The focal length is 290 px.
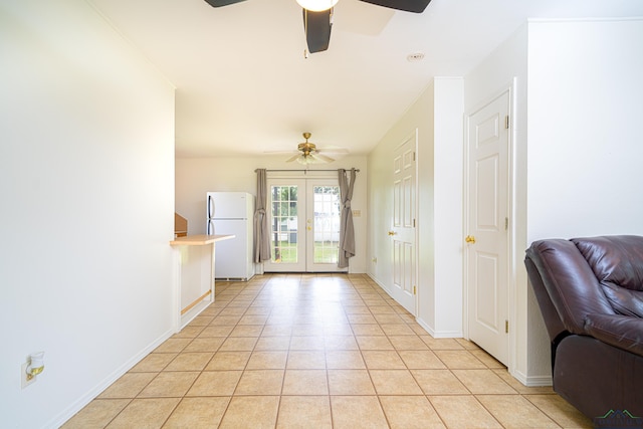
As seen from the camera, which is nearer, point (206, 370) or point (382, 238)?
point (206, 370)

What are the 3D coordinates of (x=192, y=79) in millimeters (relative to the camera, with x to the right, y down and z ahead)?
(-1163, -1213, 2574)

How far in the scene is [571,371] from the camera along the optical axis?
4.69 feet

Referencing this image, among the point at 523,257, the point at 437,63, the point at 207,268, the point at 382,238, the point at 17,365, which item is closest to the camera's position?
the point at 17,365

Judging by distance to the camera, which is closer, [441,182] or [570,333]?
[570,333]

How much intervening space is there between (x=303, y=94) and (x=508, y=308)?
2.56 m

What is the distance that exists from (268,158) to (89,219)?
14.1 feet

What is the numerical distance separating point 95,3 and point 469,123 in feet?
9.14

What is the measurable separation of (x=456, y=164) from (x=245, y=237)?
3837 mm

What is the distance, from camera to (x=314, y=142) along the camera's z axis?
4727 mm

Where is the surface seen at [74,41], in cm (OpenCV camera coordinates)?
(-138, -97, 160)

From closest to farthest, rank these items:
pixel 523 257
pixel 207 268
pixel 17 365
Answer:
1. pixel 17 365
2. pixel 523 257
3. pixel 207 268

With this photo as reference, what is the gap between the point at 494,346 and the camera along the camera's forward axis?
7.18ft

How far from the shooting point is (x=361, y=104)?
3.20 metres

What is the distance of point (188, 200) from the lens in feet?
19.2

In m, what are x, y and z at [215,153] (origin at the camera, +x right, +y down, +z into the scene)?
(-2.02, -1.17, 5.44)

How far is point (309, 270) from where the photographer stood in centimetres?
593

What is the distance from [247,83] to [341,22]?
3.87 feet

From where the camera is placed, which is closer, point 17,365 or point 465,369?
point 17,365

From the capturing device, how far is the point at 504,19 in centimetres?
181

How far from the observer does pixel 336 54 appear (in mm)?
2176

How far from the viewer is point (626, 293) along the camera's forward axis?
1.44 meters

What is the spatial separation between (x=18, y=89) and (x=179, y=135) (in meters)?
3.07
